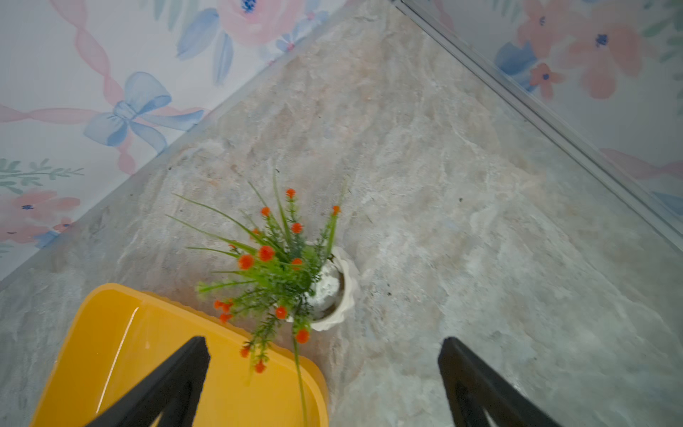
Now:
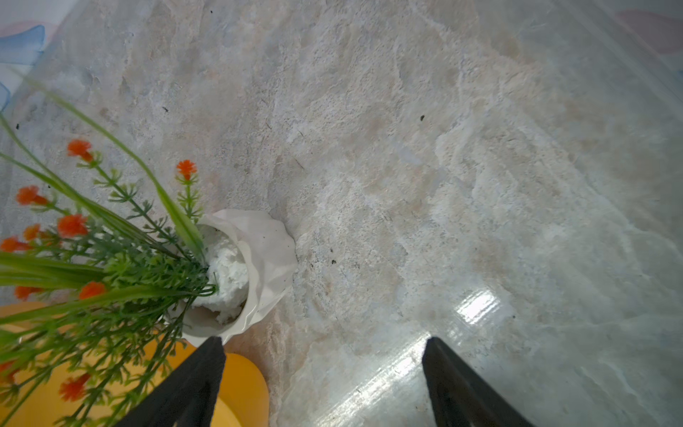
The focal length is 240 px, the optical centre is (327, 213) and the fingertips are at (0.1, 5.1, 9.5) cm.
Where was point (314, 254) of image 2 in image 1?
[375, 286]
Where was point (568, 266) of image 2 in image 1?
[577, 322]
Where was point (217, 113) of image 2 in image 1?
[313, 178]
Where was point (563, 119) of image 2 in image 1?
[563, 213]
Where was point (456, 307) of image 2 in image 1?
[487, 344]
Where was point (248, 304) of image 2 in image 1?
[342, 304]
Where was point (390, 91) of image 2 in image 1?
[438, 179]
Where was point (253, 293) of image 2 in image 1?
[347, 297]
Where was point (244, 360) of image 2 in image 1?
[310, 364]
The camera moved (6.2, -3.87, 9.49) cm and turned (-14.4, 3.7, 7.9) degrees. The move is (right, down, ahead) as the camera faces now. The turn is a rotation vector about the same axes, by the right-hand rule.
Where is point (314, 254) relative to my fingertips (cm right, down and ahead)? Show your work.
Same point in image 1: (375, 286)
Lens distortion: small
Corrected for the turn = (375, 286) rotated by (14.4, -3.7, -7.9) degrees = (363, 217)
Disparity in x = 363 - 314 = 49 px
Pixels from centre = 363 - 327 = 36 px
Depth = (focal length * move right - pixels from centre * move ahead) / disparity = (240 * 6.2 - 36 * 9.49) / 49 = (1488 - 341.64) / 49 = 1146.36 / 49 = 23.4 cm
Right of the camera ~ -1.2 cm
Down from the camera ~ 3.7 cm
From the fingertips = (right, down, depth) - fingertips = (-1.2, 3.7, 23.4) - (0.1, 5.1, 9.5) = (-1.3, -1.4, 13.9) cm
Between the fingers? no
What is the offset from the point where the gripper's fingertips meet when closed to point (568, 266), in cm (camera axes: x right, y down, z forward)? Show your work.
Same point in image 1: (577, 322)
Lens distortion: small, but non-square pixels can throw off triangulation
Depth by eye ~ 20.5 cm
Right of the camera ~ 20.8 cm
Down from the camera ~ 4.2 cm
From the fingertips = (right, down, depth) - fingertips = (20.8, 4.2, 20.5) - (0.1, 5.1, 9.5) = (20.7, -0.9, 11.0) cm
Between the fingers? no
